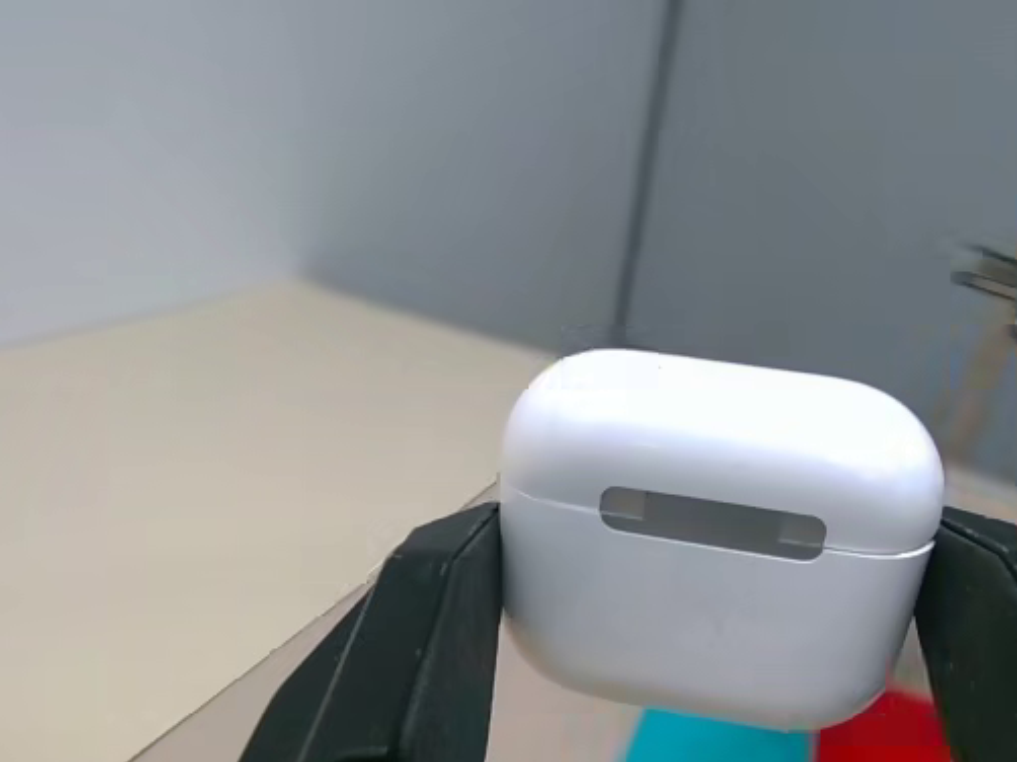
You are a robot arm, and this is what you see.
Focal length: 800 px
How wide does the white case measure (inches)?
1.9
How far back from the lens is the white case (inches)?
3.5
